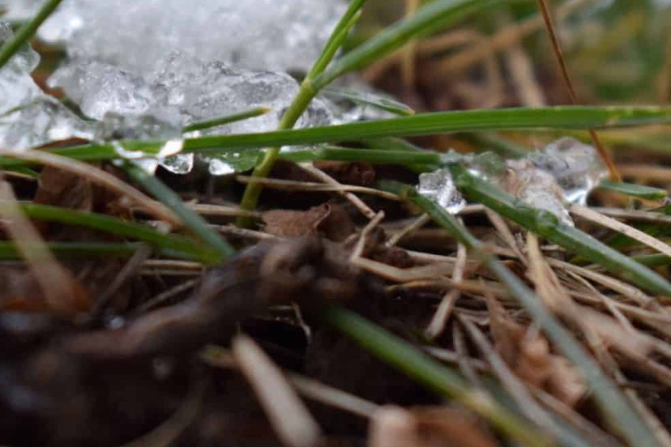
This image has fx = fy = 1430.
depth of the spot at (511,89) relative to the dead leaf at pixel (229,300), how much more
9.7 centimeters.
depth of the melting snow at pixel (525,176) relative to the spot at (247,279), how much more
3.0 centimeters.
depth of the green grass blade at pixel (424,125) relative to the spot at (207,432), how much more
2.0 centimeters.
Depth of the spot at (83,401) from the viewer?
12.0 centimeters.
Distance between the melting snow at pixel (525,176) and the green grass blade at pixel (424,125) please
2.3 centimeters.
